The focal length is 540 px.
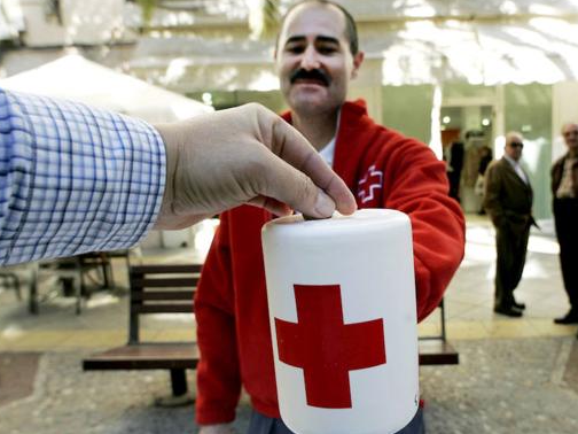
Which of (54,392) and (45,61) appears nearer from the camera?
(54,392)

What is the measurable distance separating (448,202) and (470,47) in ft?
27.4

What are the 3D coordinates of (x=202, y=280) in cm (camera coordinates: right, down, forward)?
(-27, 20, 169)

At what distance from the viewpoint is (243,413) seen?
3.47 meters

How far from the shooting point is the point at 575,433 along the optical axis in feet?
10.4

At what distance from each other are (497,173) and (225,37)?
19.2 ft

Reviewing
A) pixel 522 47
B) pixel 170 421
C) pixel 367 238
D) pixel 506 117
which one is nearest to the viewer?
pixel 367 238

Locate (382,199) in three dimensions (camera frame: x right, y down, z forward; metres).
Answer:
(0.24, -0.05, 1.39)

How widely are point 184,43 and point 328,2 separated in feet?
26.6

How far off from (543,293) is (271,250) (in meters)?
5.89

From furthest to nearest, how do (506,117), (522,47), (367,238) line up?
(506,117) → (522,47) → (367,238)

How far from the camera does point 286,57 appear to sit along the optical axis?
1590 millimetres

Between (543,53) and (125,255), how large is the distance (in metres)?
6.75

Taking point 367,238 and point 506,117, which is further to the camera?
point 506,117

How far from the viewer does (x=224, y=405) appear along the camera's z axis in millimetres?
1688

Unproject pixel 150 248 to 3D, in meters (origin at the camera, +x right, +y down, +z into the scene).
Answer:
(-2.38, 0.54, 9.19)

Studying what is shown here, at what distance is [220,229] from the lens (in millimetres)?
1628

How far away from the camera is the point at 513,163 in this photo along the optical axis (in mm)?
5263

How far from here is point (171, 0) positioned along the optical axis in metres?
9.40

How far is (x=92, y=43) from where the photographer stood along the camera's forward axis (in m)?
9.62

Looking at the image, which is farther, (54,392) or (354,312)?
(54,392)

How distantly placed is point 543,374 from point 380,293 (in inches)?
146

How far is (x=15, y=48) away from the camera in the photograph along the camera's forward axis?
967 cm
